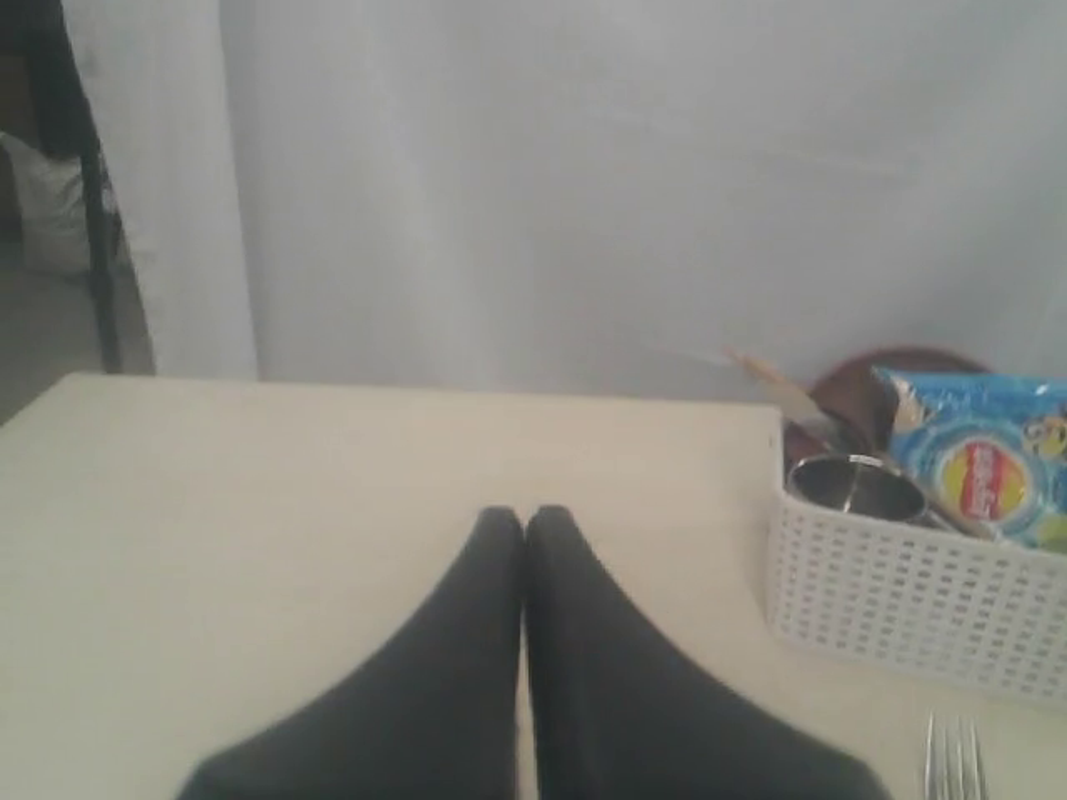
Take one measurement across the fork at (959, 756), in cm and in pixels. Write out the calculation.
Physical size ≈ 2.6 cm
Edge pixels: (926, 756), (981, 756)
Size in pixels = 981 - 926 = 55 px
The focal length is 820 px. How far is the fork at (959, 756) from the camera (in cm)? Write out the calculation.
Distance = focal length · physical size / size in pixels = 820 · 2.6 / 55 = 38.8 cm
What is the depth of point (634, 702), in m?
0.066
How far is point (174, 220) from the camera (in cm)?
73.2
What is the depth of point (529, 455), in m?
0.602
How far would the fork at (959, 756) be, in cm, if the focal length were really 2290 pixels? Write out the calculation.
Distance = focal length · physical size / size in pixels = 2290 · 2.6 / 55 = 108.3 cm
